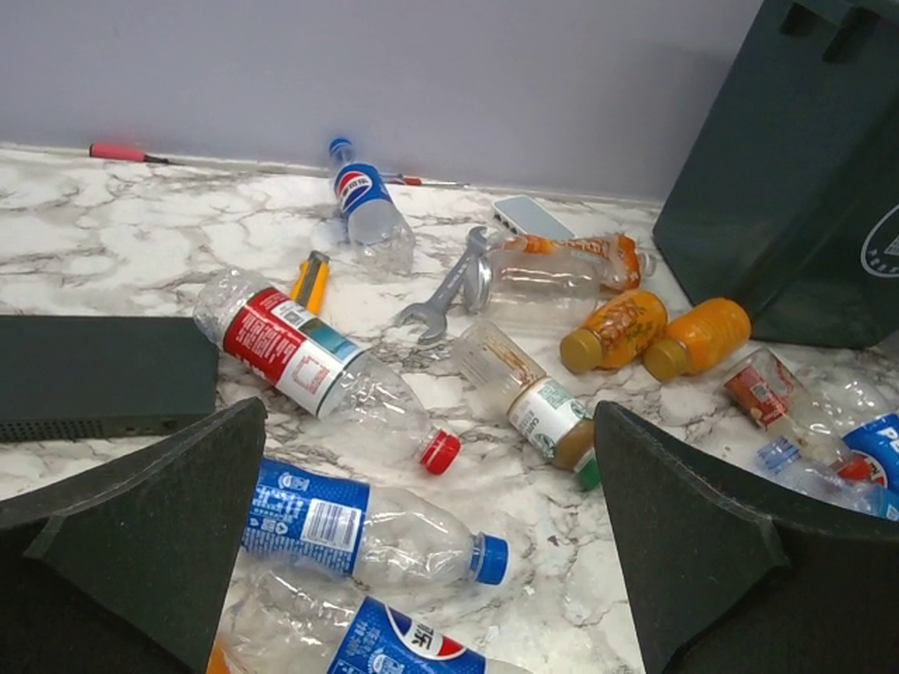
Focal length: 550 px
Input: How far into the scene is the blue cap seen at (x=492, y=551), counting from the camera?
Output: 35.4 cm
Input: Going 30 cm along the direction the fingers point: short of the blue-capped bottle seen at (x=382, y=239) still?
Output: yes
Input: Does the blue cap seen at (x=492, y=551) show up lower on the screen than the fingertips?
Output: yes
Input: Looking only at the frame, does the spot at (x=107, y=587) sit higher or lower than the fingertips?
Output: lower
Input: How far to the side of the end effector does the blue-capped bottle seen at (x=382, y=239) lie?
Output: 6.7 cm left
